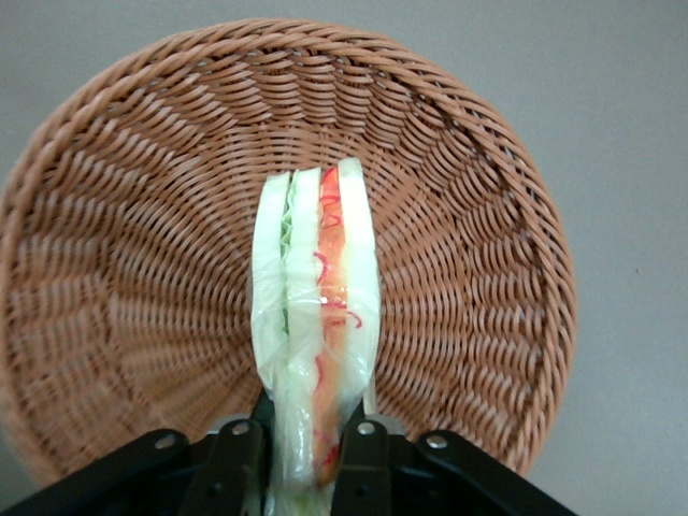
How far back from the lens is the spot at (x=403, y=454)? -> 11.2 centimeters
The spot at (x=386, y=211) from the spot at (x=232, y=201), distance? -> 8.9 centimeters
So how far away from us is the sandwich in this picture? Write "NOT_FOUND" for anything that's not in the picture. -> 14.3 centimeters
